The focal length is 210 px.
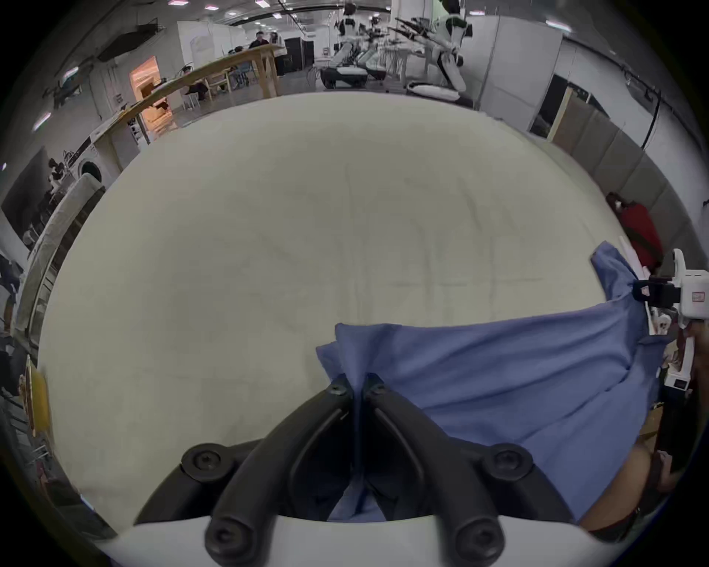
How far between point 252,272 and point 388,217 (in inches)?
5.34

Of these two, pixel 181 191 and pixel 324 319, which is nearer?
pixel 324 319

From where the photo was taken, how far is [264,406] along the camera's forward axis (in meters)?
0.115

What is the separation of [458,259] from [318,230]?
13.1 centimetres

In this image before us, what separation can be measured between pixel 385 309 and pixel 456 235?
0.111 meters

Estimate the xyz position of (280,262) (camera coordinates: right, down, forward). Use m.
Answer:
(-0.062, -0.018, 0.168)

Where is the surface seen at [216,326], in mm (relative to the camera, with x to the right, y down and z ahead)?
(-108, 33, 139)

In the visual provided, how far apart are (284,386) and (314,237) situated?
0.409ft

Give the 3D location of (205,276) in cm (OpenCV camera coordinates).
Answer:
(-13.5, -0.7, 16.0)

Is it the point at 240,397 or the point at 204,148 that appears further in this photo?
the point at 204,148

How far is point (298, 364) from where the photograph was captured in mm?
130

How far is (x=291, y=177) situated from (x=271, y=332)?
0.191 meters

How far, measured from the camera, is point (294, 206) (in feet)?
0.664

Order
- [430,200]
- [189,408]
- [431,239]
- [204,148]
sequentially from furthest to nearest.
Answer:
1. [204,148]
2. [430,200]
3. [431,239]
4. [189,408]

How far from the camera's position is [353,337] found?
127 mm

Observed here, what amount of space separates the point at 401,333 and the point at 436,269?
6.6cm

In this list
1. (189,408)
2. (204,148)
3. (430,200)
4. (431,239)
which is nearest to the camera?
(189,408)

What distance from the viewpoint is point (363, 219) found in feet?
0.639

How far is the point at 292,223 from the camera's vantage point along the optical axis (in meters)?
0.191

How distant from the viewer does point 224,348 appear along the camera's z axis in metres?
0.131

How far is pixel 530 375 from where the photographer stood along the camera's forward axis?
0.123 meters

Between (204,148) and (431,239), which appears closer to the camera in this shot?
(431,239)

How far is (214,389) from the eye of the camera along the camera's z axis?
0.116 metres
